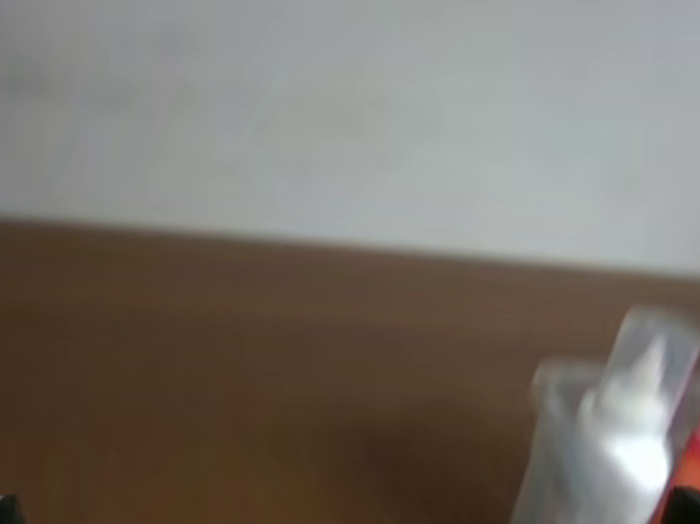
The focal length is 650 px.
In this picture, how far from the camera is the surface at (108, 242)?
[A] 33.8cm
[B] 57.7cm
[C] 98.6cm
[B] 57.7cm
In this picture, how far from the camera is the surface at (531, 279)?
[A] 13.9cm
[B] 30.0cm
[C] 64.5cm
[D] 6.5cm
[C] 64.5cm
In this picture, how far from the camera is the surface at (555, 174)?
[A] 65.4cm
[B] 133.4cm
[A] 65.4cm
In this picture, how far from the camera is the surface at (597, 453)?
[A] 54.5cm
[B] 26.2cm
[B] 26.2cm
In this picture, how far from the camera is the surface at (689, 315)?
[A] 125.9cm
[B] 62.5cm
[B] 62.5cm
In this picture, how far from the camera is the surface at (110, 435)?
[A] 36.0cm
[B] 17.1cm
[A] 36.0cm
